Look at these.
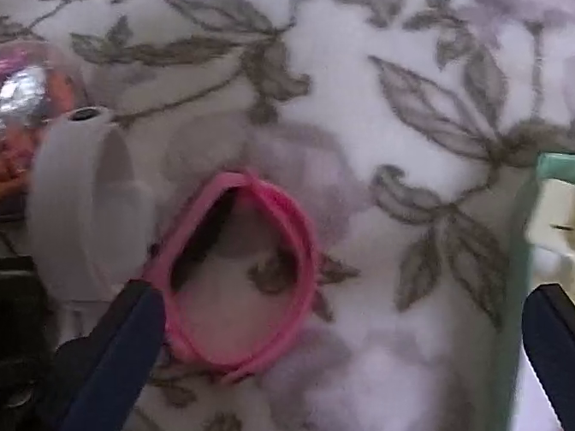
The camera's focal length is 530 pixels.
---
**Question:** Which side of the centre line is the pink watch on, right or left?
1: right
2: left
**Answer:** 2

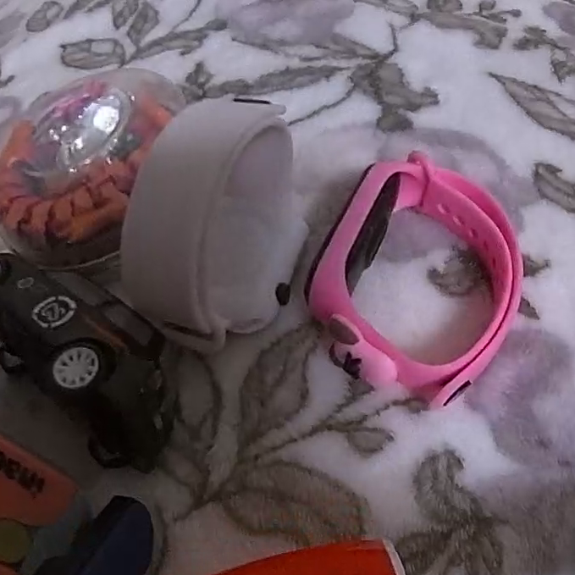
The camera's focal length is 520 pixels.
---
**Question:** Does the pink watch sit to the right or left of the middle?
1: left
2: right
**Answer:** 2

